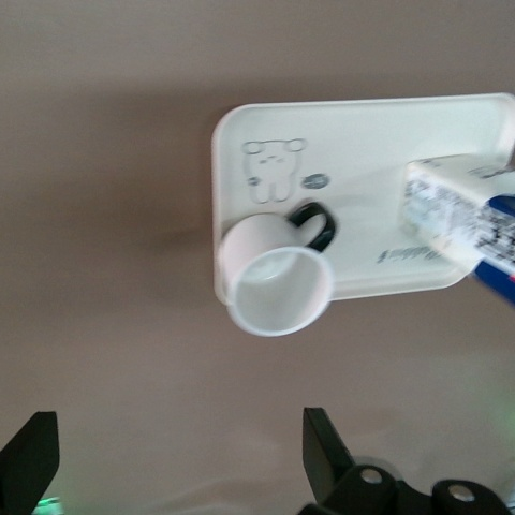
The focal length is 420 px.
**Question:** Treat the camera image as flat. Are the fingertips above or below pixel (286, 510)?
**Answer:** Above.

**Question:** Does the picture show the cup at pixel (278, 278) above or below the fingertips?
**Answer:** Above.

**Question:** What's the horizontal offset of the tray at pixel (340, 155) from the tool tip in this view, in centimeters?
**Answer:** Right by 13.7 cm.

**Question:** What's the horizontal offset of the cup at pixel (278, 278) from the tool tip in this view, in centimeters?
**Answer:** Right by 8.6 cm.

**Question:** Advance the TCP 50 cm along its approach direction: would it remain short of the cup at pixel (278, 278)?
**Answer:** No.

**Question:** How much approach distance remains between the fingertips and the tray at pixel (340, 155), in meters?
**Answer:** 0.251 m.

